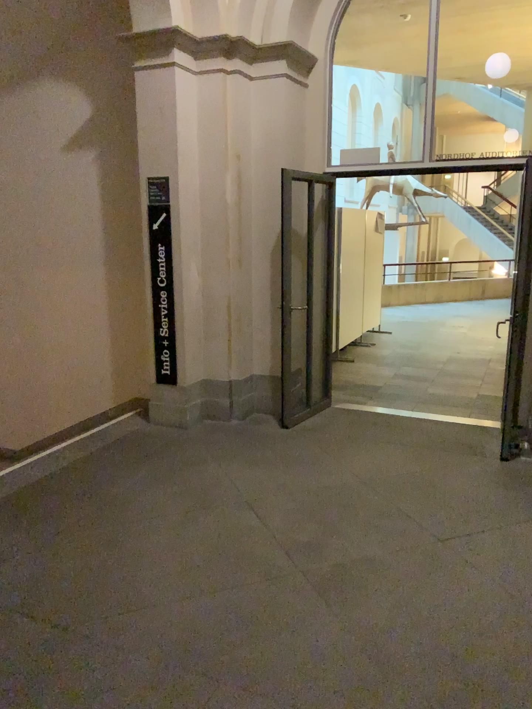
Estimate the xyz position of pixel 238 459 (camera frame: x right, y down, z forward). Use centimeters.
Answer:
(-21, 79, 434)

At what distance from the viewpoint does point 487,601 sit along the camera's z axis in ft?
8.84

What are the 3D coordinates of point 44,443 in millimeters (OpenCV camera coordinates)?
(-1764, 719, 4676)

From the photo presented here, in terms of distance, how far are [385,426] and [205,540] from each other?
224cm

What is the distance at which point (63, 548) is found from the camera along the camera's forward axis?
3.13 metres

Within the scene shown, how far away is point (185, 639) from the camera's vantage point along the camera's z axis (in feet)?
8.00

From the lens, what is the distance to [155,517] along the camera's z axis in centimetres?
347

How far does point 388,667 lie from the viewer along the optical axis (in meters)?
2.29

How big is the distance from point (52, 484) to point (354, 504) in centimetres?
199

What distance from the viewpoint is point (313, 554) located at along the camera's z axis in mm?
3090

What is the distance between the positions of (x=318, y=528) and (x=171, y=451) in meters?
1.57

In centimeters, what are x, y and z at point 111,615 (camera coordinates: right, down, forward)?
(-69, 115, 260)

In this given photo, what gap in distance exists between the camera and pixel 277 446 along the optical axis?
4.61 m

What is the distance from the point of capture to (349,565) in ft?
9.80

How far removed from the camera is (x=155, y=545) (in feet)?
10.4

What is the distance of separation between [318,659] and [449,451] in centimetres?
246

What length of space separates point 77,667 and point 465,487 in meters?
2.58
